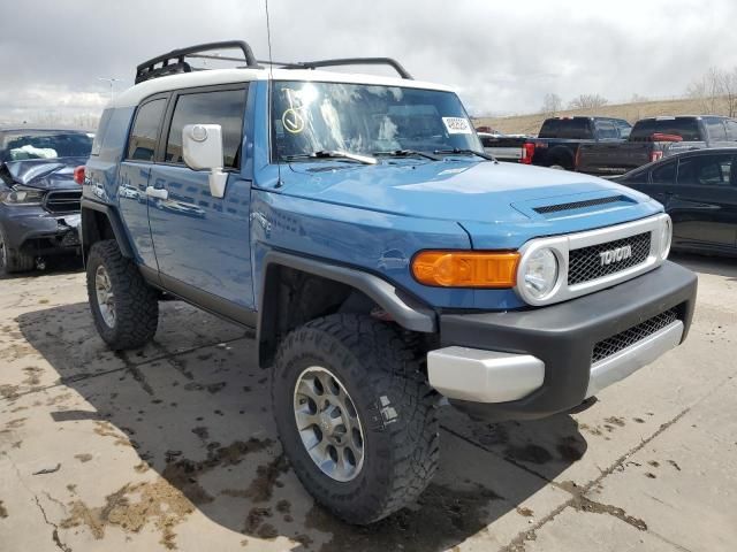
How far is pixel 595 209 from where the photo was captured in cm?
263

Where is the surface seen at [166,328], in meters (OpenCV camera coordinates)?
(-1.76, 0.46, 5.34)

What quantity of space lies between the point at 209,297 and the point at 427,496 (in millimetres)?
1694

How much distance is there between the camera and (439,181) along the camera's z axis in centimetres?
279

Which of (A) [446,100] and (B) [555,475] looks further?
(A) [446,100]

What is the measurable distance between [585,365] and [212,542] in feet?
5.46

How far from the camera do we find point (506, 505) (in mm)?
2789

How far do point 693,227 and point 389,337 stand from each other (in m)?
6.32

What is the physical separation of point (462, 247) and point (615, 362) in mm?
799

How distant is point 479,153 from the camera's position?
12.5 ft

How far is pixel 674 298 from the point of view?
107 inches

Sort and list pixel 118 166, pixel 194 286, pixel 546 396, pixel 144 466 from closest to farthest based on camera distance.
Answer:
pixel 546 396, pixel 144 466, pixel 194 286, pixel 118 166

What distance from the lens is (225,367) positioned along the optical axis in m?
4.43

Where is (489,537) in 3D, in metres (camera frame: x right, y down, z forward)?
(0.51, 1.09, 2.56)

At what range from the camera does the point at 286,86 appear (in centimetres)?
320

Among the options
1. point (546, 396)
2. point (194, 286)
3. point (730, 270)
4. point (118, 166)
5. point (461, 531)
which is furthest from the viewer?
point (730, 270)

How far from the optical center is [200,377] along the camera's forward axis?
4250mm

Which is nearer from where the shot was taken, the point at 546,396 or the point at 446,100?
the point at 546,396

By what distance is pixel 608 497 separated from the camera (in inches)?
111

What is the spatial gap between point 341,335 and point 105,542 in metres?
1.31

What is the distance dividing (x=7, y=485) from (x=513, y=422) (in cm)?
265

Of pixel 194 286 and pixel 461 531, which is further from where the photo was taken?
pixel 194 286

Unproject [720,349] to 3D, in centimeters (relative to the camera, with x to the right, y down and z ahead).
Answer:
(265, 55, 464)
